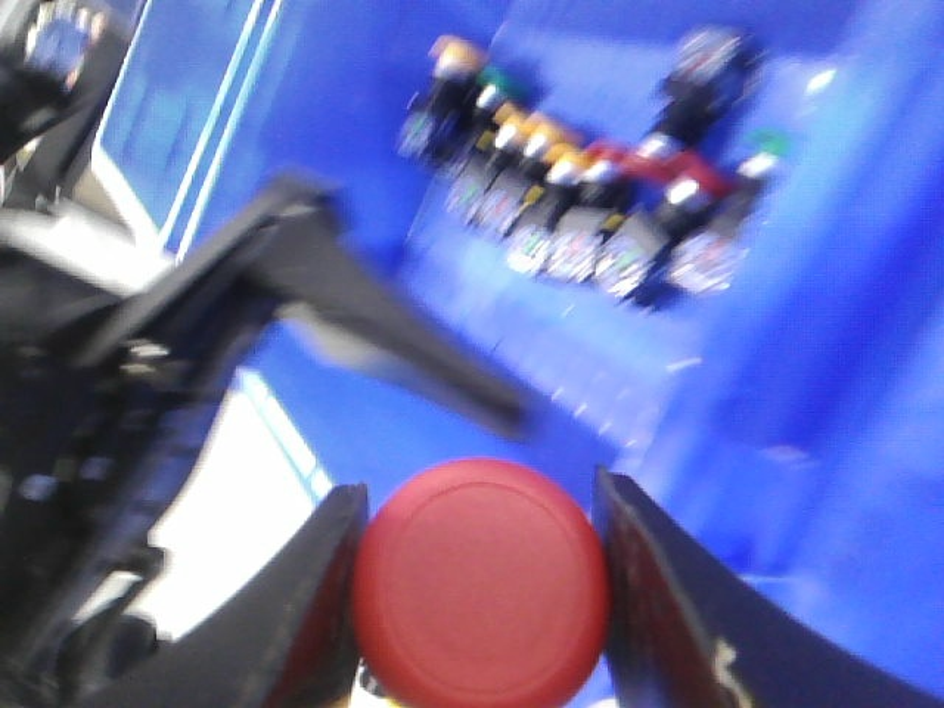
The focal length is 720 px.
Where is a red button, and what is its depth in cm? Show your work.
Position in the image: (483, 589)
Edges: (354, 583), (606, 583)
Apparent span = 606 - 354 = 252 px
True span ≈ 3.3 cm
Depth = focal length · true span / apparent span = 720 · 3.3 / 252 = 9.4 cm
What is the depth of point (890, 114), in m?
0.167
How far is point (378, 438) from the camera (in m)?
0.357
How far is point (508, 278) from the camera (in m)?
0.491
